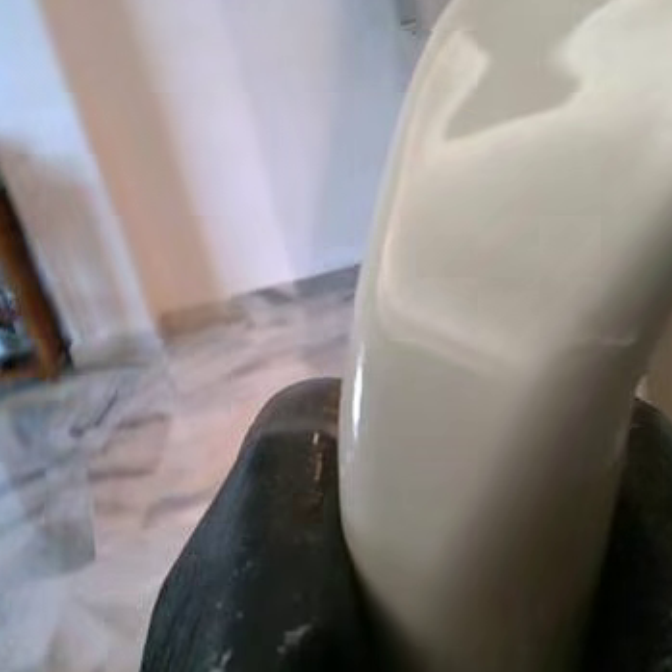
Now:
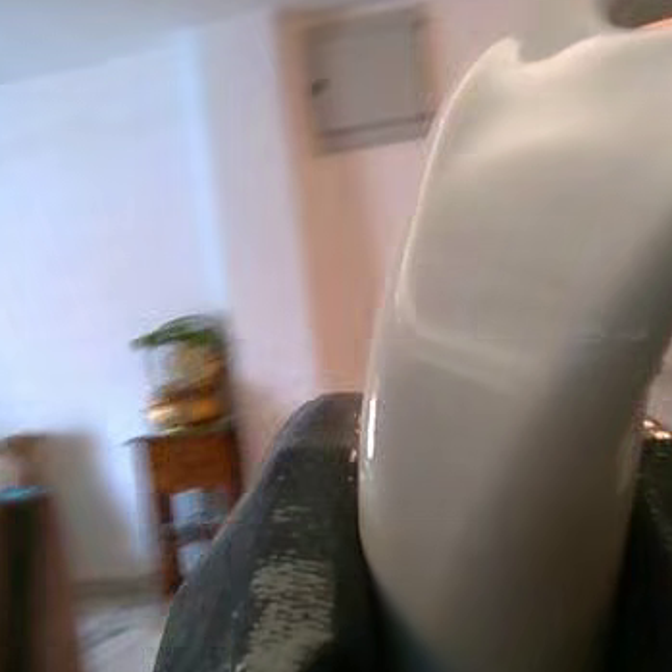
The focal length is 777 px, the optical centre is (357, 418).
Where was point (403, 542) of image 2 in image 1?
moved
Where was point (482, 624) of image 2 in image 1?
on the gripper
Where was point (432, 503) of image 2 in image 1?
moved
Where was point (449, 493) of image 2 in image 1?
moved
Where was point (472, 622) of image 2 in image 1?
on the gripper
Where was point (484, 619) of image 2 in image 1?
on the gripper
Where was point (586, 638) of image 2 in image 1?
on the gripper
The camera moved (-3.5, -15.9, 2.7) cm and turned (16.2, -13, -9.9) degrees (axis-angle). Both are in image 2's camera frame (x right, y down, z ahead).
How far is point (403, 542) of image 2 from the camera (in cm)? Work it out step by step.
In image 1: it moved, so can't triangulate
Estimated depth ~ 5.9 cm
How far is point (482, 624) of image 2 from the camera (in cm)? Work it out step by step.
In image 1: it moves with the camera, so can't triangulate
Estimated depth ~ 5.9 cm
